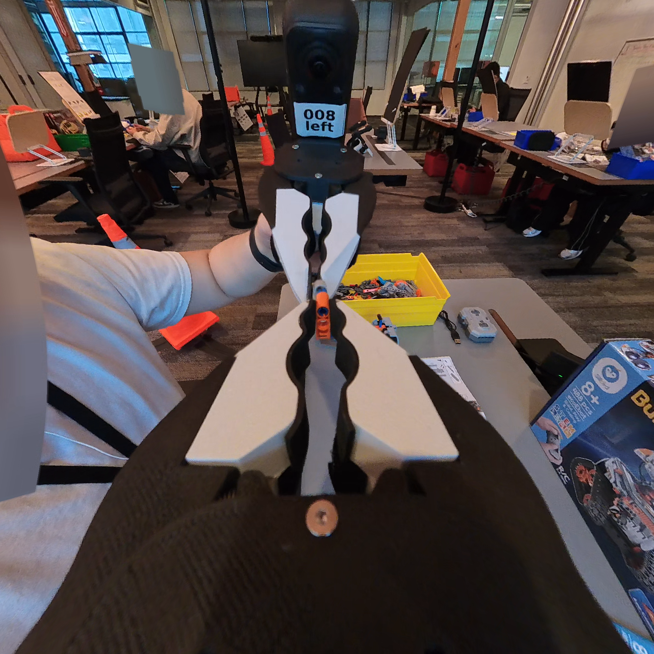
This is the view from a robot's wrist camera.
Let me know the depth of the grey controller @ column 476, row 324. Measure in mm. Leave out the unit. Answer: 665
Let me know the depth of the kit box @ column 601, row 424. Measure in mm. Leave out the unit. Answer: 365
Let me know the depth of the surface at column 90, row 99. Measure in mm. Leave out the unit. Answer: 3037
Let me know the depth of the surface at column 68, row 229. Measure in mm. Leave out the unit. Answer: 2846
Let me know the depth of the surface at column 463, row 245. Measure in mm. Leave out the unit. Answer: 2578
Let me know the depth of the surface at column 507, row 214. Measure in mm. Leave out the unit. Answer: 3029
